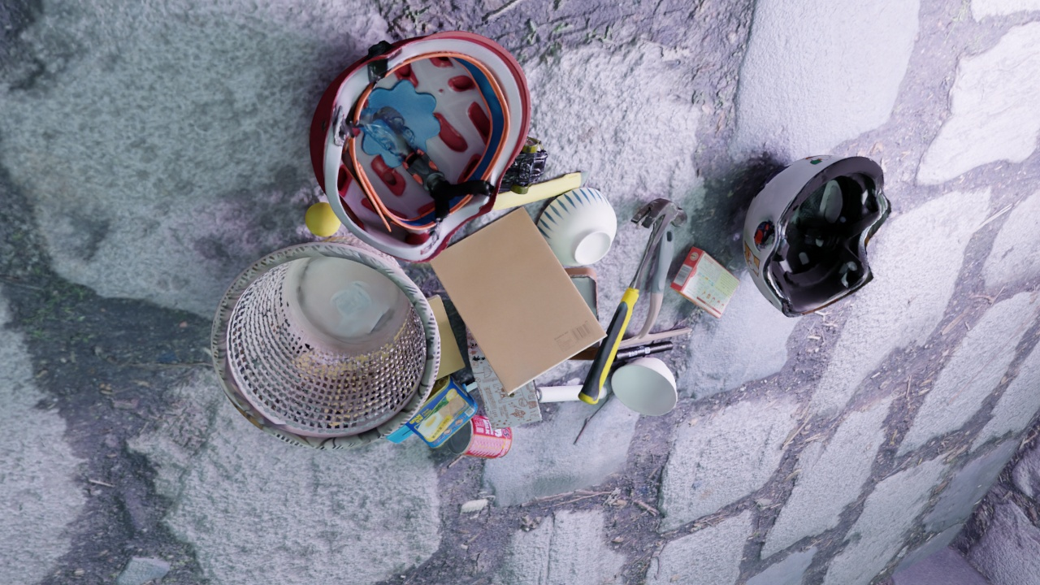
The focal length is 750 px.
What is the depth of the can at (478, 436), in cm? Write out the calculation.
Edge pixels: (445, 444), (511, 444)
Real size parallel to the image plane: about 10.8 cm
Size in pixels = 511 - 445 = 66 px
Depth = focal length * real size / size in pixels = 750 * 10.8 / 66 = 122.7 cm
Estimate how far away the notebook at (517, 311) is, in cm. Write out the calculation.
Edge pixels: (479, 229), (558, 364)
Real size parallel to the image plane: about 20.5 cm
Size in pixels = sqrt((558 - 479)^2 + (364 - 229)^2) = 156 px
Depth = focal length * real size / size in pixels = 750 * 20.5 / 156 = 98.6 cm
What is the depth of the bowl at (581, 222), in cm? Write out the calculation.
Edge pixels: (559, 195), (601, 259)
Real size parallel to the image plane: about 10.6 cm
Size in pixels = sqrt((601 - 559)^2 + (259 - 195)^2) = 77 px
Depth = focal length * real size / size in pixels = 750 * 10.6 / 77 = 103.2 cm
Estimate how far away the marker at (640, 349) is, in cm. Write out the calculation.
Edge pixels: (615, 356), (673, 344)
Real size parallel to the image plane: about 10.5 cm
Size in pixels = sqrt((673 - 615)^2 + (356 - 344)^2) = 59 px
Depth = focal length * real size / size in pixels = 750 * 10.5 / 59 = 133.5 cm
